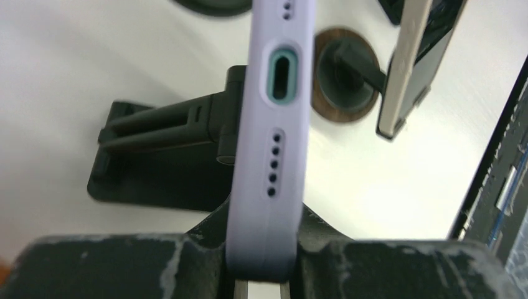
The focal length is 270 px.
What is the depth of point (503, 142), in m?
0.382
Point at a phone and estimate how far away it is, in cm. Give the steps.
Pixel: (272, 144)
Edges: (238, 134), (307, 142)
Size in pixels = sqrt((307 - 238)^2 + (142 - 134)^2) = 69 px
Physical size: about 1.7 cm
Distance from the camera = focal length * physical size / size in pixels = 270 * 1.7 / 69 = 6.7 cm
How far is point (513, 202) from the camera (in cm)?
39.3
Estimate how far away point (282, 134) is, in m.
0.064
